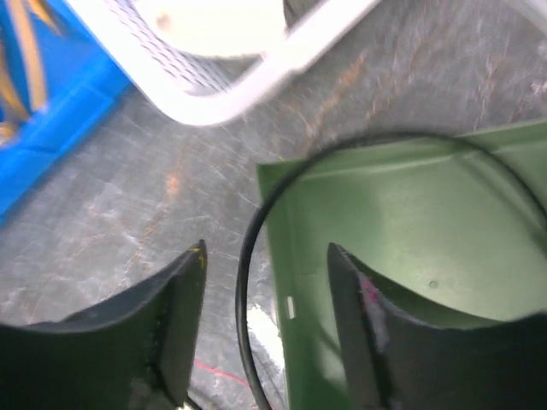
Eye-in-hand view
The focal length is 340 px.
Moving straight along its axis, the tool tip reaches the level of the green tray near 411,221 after 0.06m.
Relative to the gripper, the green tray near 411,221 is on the right.
